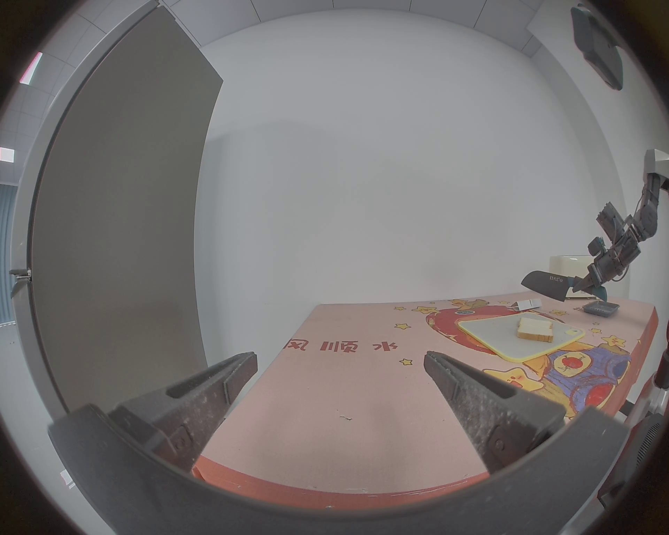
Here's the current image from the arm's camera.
Now determine: point (x=418, y=121) or point (x=279, y=416), which is farther from the camera?
=> Point (x=418, y=121).
Now determine: point (x=354, y=374) or point (x=461, y=245), which is farther from the camera?
=> Point (x=461, y=245).
Please compute the straight-line distance between point (x=210, y=261) and point (x=202, y=249). Use inches. A rough figure will do.
=> 3 in.
Estimate the distance between the camera and point (x=202, y=249). Use inches. A rough figure will do.
=> 26 in.
From the camera, how far is point (x=365, y=198), in inches? A rough figure will do.
=> 25 in.
distance from camera to point (x=210, y=261), in inches? A rough figure will do.
=> 26 in.
